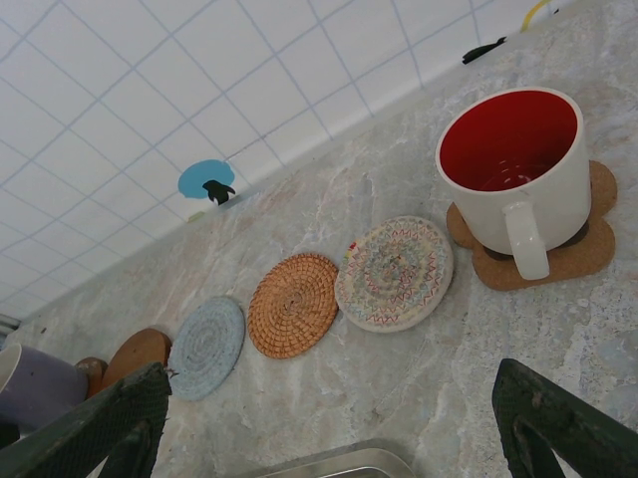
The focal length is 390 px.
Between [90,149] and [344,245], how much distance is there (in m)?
0.368

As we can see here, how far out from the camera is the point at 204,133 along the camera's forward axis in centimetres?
50.3

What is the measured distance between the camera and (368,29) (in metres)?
0.422

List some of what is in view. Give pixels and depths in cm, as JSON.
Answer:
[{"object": "multicolour coaster", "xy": [394, 275], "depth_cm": 32.5}, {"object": "cork coaster", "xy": [588, 249], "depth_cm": 25.5}]

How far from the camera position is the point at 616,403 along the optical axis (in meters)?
0.212

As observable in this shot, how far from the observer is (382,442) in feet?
0.875

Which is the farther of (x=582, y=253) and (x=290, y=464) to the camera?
(x=290, y=464)

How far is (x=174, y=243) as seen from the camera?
569 mm

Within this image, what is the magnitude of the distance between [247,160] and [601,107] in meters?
0.401

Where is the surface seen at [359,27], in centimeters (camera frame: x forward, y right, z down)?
(42.0, 4.0, -23.0)

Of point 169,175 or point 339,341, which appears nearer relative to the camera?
point 339,341

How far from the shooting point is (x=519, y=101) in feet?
0.829

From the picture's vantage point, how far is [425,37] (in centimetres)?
43.3

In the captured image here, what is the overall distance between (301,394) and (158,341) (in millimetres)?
214

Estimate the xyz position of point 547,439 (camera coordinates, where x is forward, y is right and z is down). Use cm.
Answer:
(7.2, 4.2, 3.7)

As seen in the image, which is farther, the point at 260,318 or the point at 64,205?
the point at 64,205

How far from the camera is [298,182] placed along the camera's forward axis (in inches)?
18.88

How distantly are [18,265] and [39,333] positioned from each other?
12.2 cm
